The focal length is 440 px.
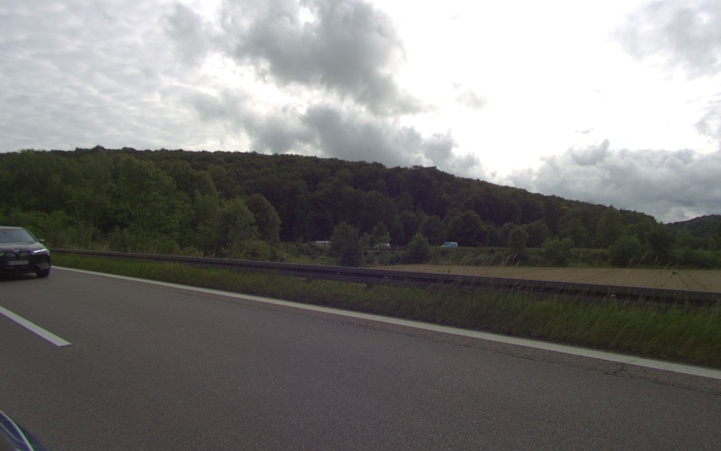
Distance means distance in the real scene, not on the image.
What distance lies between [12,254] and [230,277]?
10.4 meters

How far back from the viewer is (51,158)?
73872 millimetres

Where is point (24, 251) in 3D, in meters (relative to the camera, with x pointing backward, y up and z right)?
(-16.89, -0.92, -12.41)

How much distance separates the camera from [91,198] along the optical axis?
265ft

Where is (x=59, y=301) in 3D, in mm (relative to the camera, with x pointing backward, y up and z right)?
(-9777, -1588, -6456)

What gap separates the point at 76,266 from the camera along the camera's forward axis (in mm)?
19361

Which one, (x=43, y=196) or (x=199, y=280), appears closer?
(x=199, y=280)

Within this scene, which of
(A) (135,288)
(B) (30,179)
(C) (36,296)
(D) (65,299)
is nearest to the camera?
(D) (65,299)

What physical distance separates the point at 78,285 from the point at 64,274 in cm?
514

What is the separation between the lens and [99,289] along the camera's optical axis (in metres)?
11.9

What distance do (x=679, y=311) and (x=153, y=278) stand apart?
44.7 ft

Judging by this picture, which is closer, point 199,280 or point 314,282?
point 314,282

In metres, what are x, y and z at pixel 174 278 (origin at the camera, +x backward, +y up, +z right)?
(-13.25, -1.53, -5.46)

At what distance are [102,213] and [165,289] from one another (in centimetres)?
8138

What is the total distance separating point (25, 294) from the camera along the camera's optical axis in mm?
11078

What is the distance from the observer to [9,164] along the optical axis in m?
72.1

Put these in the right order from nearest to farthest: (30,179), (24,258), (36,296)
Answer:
(36,296) < (24,258) < (30,179)

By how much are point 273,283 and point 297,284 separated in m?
0.72

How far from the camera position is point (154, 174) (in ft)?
246

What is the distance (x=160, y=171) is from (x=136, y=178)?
4.40 meters

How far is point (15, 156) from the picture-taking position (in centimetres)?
7240

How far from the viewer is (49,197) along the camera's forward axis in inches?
2905

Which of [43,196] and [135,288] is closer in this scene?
[135,288]
